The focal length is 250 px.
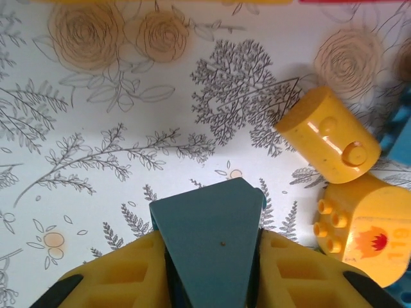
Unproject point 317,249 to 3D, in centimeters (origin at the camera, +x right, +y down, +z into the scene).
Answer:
(7.5, 6.5, 17.0)

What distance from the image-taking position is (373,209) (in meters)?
0.130

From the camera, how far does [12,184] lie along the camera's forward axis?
0.500 ft

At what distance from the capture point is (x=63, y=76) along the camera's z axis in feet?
0.456

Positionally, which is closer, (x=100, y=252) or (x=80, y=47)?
(x=80, y=47)

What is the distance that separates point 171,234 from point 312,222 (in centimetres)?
12.1

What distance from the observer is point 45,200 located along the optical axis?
0.155 metres

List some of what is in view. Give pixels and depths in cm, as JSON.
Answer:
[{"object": "tabletop", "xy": [96, 95], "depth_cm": 14.2}, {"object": "yellow cylinder", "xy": [327, 135], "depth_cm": 12.2}, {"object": "orange brick", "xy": [367, 237], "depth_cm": 13.4}, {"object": "blue brick", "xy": [209, 237], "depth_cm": 7.6}]

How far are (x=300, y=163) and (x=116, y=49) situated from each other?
127mm

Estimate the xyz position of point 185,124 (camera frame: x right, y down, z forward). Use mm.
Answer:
(-13, -18, 148)

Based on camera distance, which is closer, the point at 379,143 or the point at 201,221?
the point at 201,221

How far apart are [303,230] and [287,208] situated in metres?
0.020

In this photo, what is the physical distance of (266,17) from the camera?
13.6 centimetres

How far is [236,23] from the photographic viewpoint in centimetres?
13.6

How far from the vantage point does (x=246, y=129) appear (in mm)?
150

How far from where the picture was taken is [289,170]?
15.7 cm

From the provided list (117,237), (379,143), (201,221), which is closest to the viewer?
(201,221)

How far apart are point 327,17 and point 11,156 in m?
0.200
